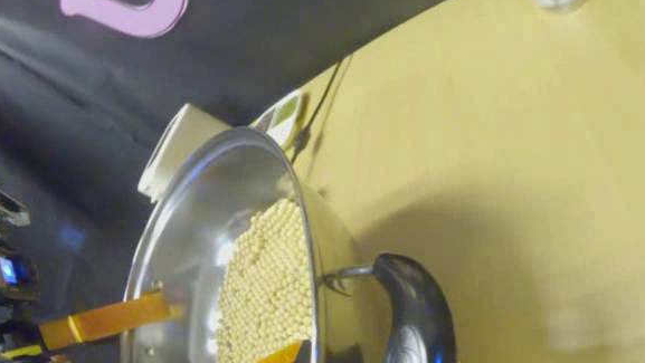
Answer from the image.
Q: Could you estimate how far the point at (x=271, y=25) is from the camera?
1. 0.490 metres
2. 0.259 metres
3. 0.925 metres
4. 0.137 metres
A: 1. 0.490 metres
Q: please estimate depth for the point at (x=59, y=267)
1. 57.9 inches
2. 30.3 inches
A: 2. 30.3 inches
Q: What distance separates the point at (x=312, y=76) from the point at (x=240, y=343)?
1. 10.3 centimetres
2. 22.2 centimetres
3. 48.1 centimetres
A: 3. 48.1 centimetres
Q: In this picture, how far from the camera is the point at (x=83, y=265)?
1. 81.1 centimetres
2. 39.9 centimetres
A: 1. 81.1 centimetres
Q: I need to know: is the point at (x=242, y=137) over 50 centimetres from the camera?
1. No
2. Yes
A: 1. No
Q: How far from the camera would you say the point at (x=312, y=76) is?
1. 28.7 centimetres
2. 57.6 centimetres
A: 2. 57.6 centimetres
